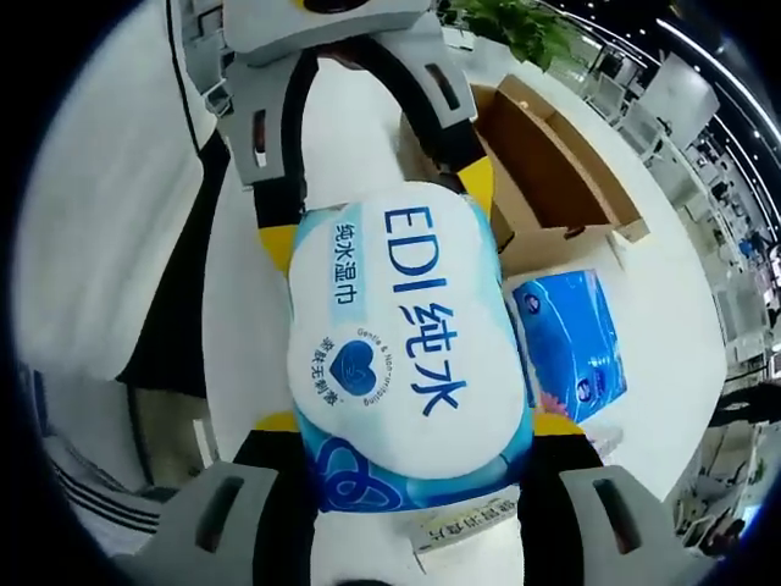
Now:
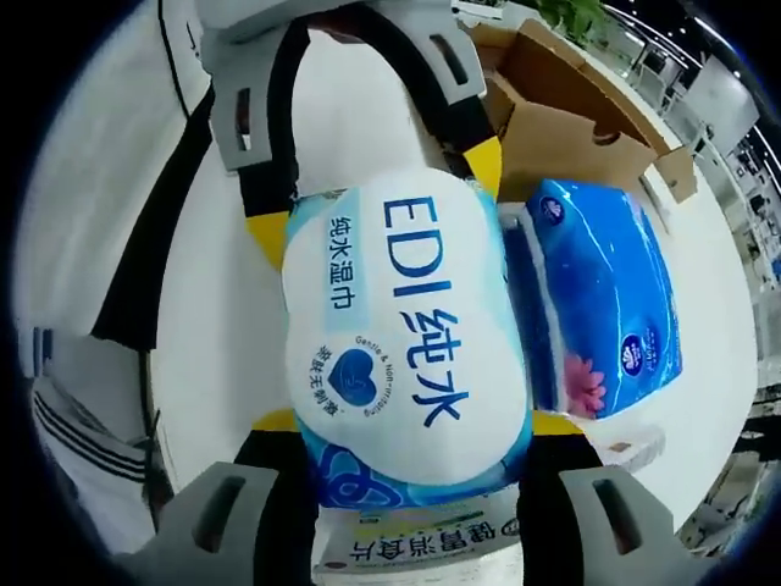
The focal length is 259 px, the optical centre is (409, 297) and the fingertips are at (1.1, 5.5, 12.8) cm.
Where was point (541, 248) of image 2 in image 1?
[523, 325]
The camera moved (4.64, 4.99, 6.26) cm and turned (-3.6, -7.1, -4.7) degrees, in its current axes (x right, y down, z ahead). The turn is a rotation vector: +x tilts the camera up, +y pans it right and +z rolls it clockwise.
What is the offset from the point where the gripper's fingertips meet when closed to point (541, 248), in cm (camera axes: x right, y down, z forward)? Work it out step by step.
In image 1: (523, 325)
Lens distortion: too large to triangulate
Depth ≈ 13.4 cm
Right of the camera ≈ 7.6 cm
Down from the camera ≈ -2.8 cm
From the fingertips = (right, down, depth) - fingertips = (7.6, -2.8, 13.4) - (1.1, 5.5, 12.8) = (6.5, -8.3, 0.6) cm
Between the fingers? no
